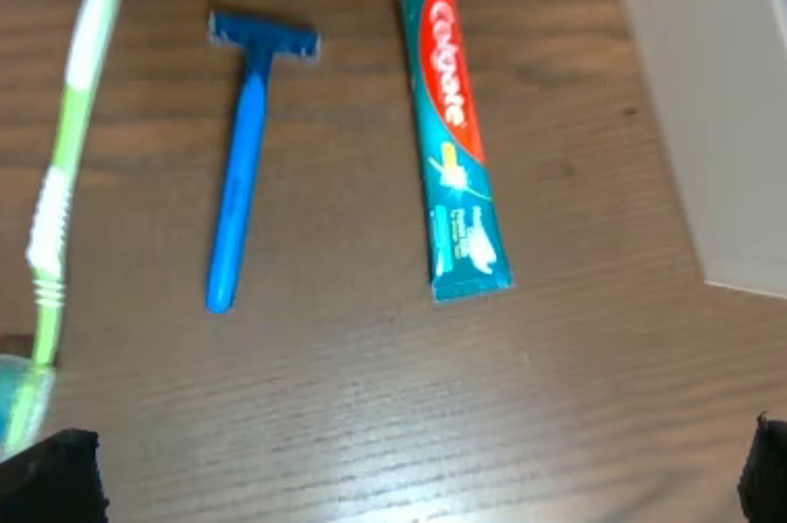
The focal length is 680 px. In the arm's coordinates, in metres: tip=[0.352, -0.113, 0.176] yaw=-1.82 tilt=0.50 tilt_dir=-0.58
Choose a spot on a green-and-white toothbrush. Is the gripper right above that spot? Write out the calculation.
Green-and-white toothbrush: at (15, 387)
Going straight down, the gripper lands at: (326, 313)
Gap right in the image ≈ -0.113 m
Gap up in the image ≈ -0.026 m
Image right, in the arm's axes = (cos(yaw), sin(yaw)) = (cos(-1.82), sin(-1.82)) = (-0.247, -0.969)
Image up, in the arm's axes = (-sin(yaw), cos(yaw)) = (0.969, -0.247)
Move = gap right × image right + gap up × image up = -0.113 × (-0.247, -0.969) + (-0.026) × (0.969, -0.247) = (0.003, 0.116) m
Target = tip + move = (0.352, -0.113) + (0.003, 0.116) = (0.355, 0.003) m
Distance to move = √(0.003² + 0.116²) = 0.116 m
Lined up (within 0.02 m)? 0.116 ≥ 0.02, so no
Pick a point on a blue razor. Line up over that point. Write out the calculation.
Blue razor: at (268, 38)
Going straight down, the gripper lands at: (326, 313)
Gap right in the image ≈ -0.025 m
Gap up in the image ≈ 0.106 m
Image right, in the arm's axes = (cos(yaw), sin(yaw)) = (cos(-1.82), sin(-1.82)) = (-0.247, -0.969)
Image up, in the arm's axes = (-sin(yaw), cos(yaw)) = (0.969, -0.247)
Move = gap right × image right + gap up × image up = -0.025 × (-0.247, -0.969) + 0.106 × (0.969, -0.247) = (0.109, -0.002) m
Target = tip + move = (0.352, -0.113) + (0.109, -0.002) = (0.461, -0.115) m
Distance to move = √(0.109² + (-0.002)²) = 0.109 m
Already lined up (within 0.02 m)? 0.109 ≥ 0.02, so no
